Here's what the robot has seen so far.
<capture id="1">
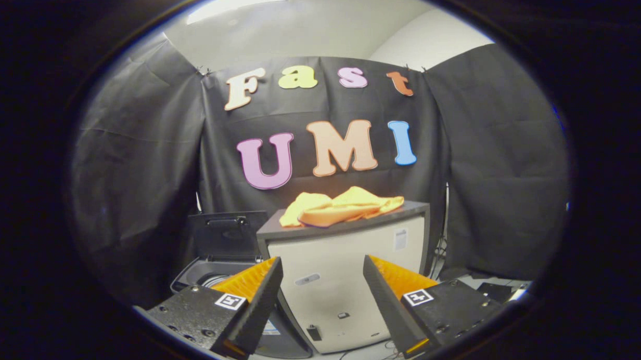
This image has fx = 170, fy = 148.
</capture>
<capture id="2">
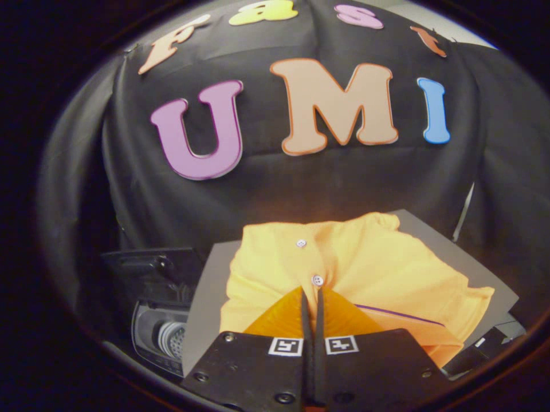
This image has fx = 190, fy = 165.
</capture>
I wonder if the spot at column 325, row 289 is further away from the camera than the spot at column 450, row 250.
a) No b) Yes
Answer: a) No
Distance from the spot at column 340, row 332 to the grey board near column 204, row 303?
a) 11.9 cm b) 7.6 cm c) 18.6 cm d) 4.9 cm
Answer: c) 18.6 cm
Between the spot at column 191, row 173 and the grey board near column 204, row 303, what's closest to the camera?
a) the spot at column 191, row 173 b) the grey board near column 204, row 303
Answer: b) the grey board near column 204, row 303
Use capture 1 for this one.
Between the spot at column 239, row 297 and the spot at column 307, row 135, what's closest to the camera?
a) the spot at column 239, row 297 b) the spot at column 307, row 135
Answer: a) the spot at column 239, row 297
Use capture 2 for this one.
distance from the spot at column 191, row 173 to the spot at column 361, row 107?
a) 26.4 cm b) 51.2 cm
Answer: b) 51.2 cm
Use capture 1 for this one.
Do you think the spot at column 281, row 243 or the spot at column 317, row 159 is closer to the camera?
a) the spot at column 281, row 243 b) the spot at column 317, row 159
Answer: a) the spot at column 281, row 243
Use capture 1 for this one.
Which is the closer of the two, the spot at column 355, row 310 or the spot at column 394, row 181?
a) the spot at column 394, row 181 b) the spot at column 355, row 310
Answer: b) the spot at column 355, row 310
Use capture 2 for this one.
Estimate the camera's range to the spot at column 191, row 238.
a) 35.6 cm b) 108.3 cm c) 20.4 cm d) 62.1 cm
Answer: d) 62.1 cm
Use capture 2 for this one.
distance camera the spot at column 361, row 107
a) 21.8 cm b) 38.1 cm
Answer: b) 38.1 cm
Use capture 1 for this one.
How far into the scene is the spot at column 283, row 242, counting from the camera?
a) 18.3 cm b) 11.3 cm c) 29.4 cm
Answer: c) 29.4 cm
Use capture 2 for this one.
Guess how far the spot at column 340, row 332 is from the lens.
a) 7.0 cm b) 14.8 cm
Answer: a) 7.0 cm
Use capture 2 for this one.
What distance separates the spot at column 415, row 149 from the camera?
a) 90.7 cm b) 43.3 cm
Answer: b) 43.3 cm
